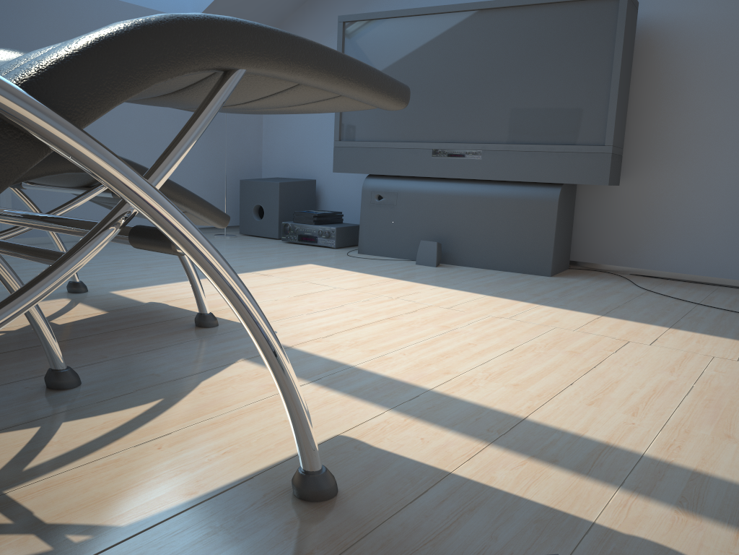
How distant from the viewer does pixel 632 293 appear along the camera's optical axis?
3.03 metres

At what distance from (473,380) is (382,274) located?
1633 mm

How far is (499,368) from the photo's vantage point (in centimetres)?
175

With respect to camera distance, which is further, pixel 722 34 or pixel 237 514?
pixel 722 34

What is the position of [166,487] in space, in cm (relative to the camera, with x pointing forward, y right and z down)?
(103, -33, 34)

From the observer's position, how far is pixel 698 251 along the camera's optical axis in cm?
341

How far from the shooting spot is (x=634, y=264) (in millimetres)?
3606

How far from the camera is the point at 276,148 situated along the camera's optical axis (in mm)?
5103

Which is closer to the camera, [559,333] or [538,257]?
[559,333]

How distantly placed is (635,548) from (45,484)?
2.98 feet

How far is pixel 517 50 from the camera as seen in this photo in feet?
11.2

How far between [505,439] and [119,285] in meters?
1.94

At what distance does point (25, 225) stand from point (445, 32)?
3.07 metres

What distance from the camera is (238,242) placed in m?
4.33

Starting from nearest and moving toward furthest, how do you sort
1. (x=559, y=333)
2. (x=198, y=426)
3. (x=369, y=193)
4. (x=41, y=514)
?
1. (x=41, y=514)
2. (x=198, y=426)
3. (x=559, y=333)
4. (x=369, y=193)

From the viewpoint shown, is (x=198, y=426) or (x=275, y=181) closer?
(x=198, y=426)

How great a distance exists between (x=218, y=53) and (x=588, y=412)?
1107mm

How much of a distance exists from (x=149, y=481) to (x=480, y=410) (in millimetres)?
718

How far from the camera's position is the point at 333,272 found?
128 inches

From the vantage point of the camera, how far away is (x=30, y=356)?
1.68m

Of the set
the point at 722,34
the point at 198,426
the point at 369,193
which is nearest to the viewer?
the point at 198,426

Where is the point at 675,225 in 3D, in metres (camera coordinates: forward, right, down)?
(3.46, 1.65, -0.28)

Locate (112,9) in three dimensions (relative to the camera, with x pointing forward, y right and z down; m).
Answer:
(4.00, -1.60, -1.67)
